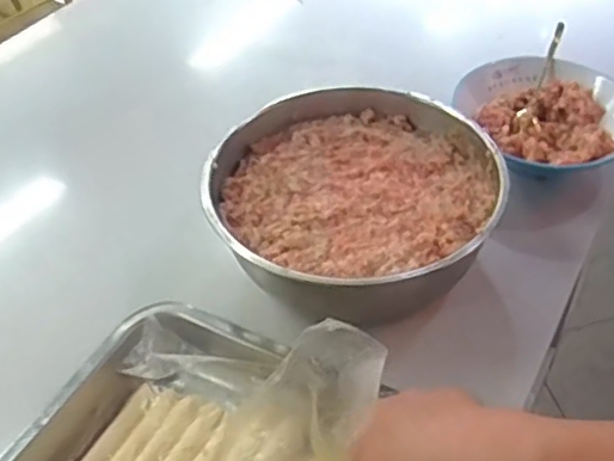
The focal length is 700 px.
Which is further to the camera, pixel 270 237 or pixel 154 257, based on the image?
pixel 154 257

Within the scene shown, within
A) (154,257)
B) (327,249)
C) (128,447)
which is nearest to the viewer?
(128,447)

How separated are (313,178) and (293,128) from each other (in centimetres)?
7.7

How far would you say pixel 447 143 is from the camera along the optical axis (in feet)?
2.333

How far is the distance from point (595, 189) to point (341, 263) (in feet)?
1.179

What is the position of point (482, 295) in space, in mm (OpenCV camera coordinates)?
(172, 64, 674)

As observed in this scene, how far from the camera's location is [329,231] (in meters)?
0.622

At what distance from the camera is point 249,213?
2.109 feet

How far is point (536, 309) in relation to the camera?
64.9 centimetres

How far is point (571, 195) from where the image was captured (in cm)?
77.0

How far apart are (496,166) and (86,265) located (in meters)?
0.427

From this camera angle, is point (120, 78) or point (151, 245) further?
point (120, 78)

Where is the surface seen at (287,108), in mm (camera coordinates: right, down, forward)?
(-18, -123, 720)

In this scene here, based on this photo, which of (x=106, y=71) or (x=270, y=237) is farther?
(x=106, y=71)

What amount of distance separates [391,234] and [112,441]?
0.906ft

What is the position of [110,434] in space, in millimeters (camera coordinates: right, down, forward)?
(-146, 154, 548)

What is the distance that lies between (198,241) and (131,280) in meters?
0.076

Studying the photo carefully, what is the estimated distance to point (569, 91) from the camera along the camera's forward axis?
31.79 inches

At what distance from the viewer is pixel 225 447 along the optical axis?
52.4 cm

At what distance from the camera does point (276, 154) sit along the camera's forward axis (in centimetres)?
69.7

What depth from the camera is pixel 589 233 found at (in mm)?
726

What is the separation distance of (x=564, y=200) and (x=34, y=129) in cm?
66.5

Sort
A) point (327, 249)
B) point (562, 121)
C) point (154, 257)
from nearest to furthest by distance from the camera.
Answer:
point (327, 249)
point (154, 257)
point (562, 121)
